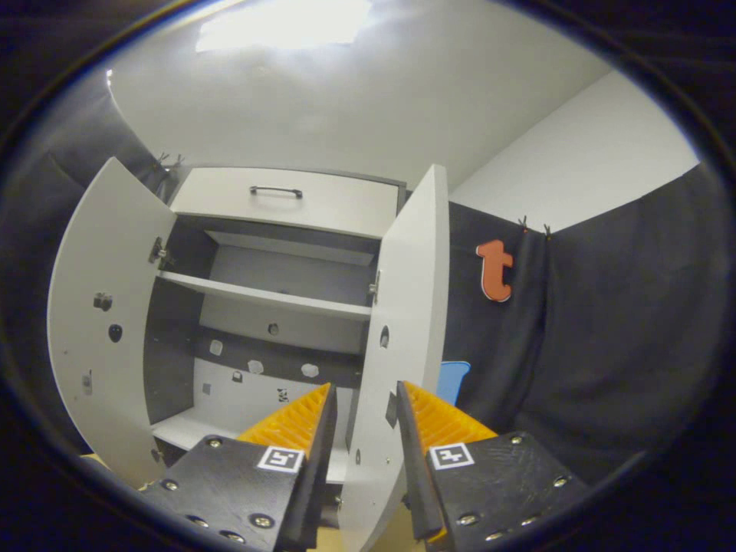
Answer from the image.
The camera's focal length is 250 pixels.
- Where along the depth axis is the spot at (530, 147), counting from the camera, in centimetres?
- About 169.0 centimetres.
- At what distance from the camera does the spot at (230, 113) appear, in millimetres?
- Around 1619 millimetres.
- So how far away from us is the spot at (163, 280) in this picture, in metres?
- 0.420 metres or so.
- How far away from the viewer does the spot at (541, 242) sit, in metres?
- About 0.984 metres.
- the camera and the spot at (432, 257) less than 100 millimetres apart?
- nope
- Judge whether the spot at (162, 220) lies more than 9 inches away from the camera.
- yep
